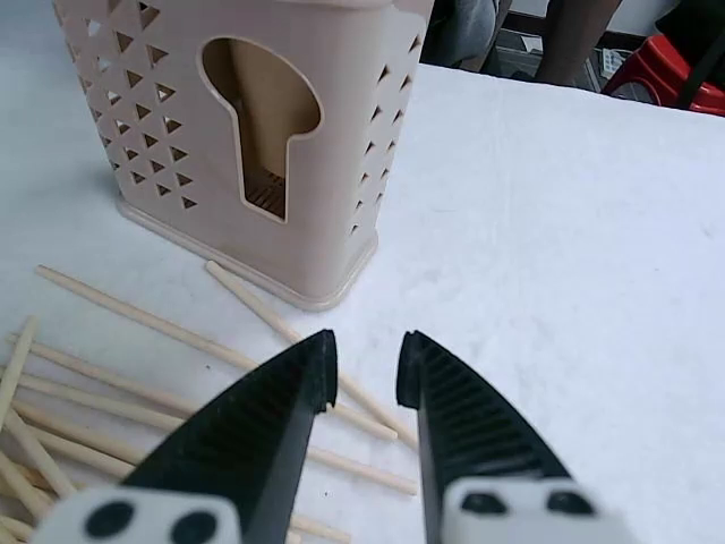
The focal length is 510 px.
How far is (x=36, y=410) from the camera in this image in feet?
0.736

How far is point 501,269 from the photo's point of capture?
0.318 metres

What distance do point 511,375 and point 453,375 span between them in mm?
164

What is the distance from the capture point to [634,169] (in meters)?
0.396

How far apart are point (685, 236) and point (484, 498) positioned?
1.150ft

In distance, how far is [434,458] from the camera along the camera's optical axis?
90 mm

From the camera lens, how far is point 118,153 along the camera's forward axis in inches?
10.06

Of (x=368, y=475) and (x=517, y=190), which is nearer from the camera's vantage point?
(x=368, y=475)

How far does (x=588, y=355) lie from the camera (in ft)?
0.940

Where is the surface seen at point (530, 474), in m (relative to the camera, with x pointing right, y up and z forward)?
(0.026, -0.033, 0.084)

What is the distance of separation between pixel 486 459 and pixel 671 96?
1.195 m

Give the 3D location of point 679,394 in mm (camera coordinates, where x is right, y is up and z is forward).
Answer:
(166, -66, 278)

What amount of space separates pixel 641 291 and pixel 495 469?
11.01 inches

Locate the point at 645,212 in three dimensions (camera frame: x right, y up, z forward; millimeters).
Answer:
(195, 43, 368)

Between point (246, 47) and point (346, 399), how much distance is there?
0.160 m

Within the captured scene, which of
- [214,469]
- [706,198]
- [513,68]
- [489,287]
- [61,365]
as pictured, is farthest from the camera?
[513,68]

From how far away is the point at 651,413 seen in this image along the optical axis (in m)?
0.269

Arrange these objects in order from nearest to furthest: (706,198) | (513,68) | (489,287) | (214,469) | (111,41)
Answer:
1. (214,469)
2. (111,41)
3. (489,287)
4. (706,198)
5. (513,68)

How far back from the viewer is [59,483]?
0.206 m

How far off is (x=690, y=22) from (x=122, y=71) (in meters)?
1.204

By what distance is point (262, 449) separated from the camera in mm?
91

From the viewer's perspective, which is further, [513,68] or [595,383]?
[513,68]
